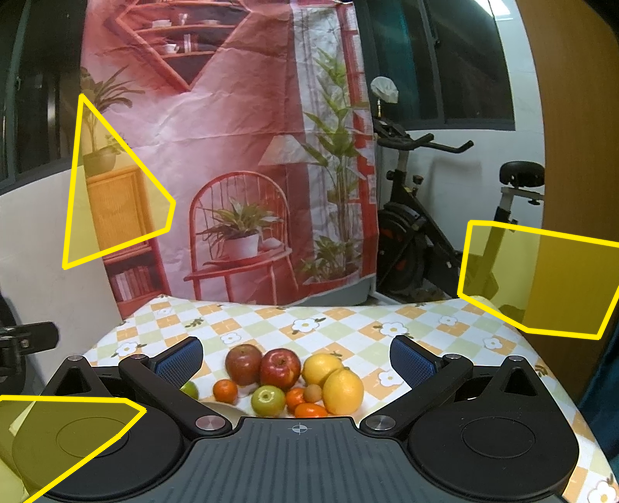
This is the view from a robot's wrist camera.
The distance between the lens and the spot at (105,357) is 491 mm.
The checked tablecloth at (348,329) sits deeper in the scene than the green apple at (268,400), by 205 mm.
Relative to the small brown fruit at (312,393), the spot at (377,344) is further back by 147 mm.
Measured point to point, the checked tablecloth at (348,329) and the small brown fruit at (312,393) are 225 mm apart.
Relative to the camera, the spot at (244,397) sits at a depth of 398 mm.
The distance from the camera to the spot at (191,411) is 60 mm.
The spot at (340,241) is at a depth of 1319 mm.
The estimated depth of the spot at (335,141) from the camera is 1162 mm.
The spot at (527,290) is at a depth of 1062 mm.
